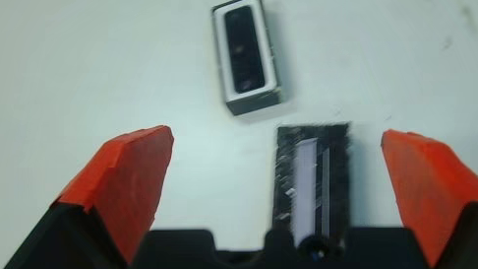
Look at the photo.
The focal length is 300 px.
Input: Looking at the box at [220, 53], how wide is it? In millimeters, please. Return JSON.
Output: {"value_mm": 47}
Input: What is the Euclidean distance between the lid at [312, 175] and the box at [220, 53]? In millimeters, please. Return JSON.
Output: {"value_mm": 140}
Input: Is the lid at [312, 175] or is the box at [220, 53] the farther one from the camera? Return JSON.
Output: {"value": "box"}
